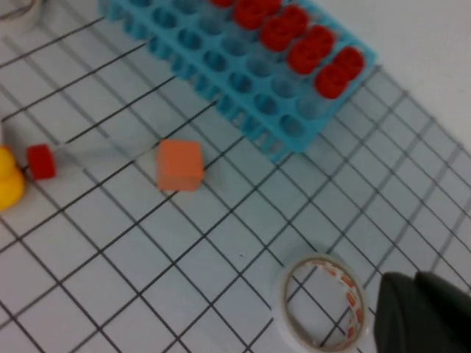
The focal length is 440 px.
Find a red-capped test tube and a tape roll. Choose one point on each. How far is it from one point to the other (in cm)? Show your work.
Red-capped test tube: at (331, 81), depth: about 44.9 cm
Tape roll: at (293, 334), depth: about 40.8 cm
Offset in the image plane: about 24.5 cm
Depth offset = 44.9 - 40.8 = 4.1 cm
Distance = sqrt(offset in the image plane^2 + depth offset^2) = sqrt(24.5^2 + 4.1^2) = 24.8 cm
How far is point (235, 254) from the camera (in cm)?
43.8
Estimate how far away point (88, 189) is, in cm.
41.8
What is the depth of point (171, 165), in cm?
41.1
